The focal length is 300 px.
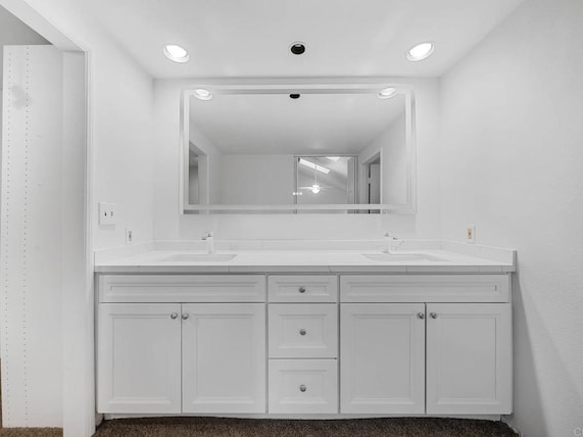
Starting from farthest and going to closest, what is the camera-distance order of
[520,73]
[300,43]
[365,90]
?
1. [365,90]
2. [300,43]
3. [520,73]

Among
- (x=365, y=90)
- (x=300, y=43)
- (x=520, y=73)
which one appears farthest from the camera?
(x=365, y=90)

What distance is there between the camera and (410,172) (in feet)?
6.90

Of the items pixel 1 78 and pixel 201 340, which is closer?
pixel 201 340

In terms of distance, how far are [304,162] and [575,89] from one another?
139 cm

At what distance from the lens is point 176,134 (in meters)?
2.11

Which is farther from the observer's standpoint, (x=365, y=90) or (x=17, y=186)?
(x=365, y=90)

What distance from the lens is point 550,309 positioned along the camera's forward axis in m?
1.31

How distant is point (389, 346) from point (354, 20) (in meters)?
1.66

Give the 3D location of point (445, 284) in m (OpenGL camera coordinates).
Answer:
(0.76, -0.33, -1.50)

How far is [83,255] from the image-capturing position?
1.45 meters

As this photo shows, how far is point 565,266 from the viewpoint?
4.06ft

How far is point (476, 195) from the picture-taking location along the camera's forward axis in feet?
5.76

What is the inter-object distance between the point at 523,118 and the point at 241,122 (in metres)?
1.62

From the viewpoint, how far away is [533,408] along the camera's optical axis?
139 centimetres

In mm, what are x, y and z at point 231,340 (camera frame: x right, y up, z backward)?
(-299, -602, -1475)

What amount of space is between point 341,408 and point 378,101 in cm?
190

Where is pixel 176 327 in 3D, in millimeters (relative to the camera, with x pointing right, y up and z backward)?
(-574, -540, -1479)

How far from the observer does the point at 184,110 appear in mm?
2103

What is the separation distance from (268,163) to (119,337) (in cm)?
136

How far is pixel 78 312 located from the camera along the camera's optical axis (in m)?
1.44

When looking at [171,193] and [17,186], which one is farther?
[171,193]

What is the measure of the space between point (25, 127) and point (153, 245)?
96cm
